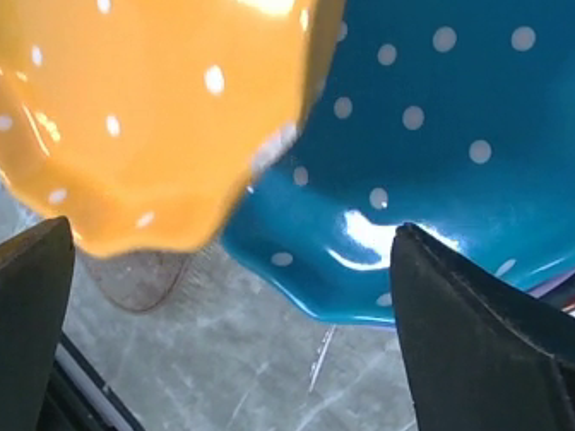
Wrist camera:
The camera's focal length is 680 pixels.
depth of the teal dotted plate at <512, 38>
A rough figure will do. -> About 0.21 m
What's the camera's distance to the spot at pixel <302, 31>? A rough figure will do. -> About 0.15 m
Tell me the distance between the teal dotted plate at <512, 38> and the spot at pixel <370, 76>. A rough figure will do. -> About 0.05 m
How far off is the spot at pixel <218, 214> from the spot at pixel <136, 409>? A rough figure will do. -> About 0.31 m
What's the camera depth reading for the spot at pixel <403, 84>? A rough figure will do. -> About 0.23 m
What's the depth to the spot at pixel <370, 76>? A rough figure will do. -> About 0.24 m
Check whether the distance from the camera to the spot at pixel <218, 214> is below 0.08 m. True or false? -> False
Tell me the distance between the spot at pixel <403, 84> and the spot at pixel <302, 31>. A rough figure will do. -> About 0.10 m
